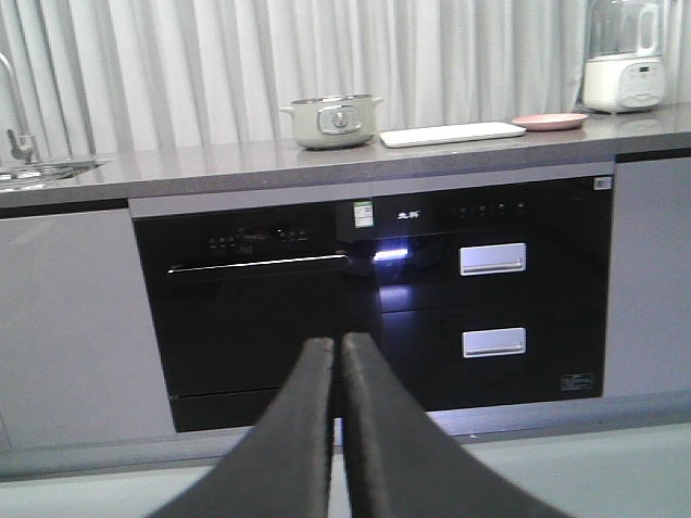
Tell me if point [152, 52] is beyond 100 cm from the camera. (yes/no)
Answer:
Yes.
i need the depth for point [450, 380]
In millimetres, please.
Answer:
Somewhere near 1494 mm.
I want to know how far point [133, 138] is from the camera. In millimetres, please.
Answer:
About 1860 mm.
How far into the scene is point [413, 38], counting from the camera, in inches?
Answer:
I'd say 70.1 in.
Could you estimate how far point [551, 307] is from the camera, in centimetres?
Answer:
Depth: 143.1 cm.
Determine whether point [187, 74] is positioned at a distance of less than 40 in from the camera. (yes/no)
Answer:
No.
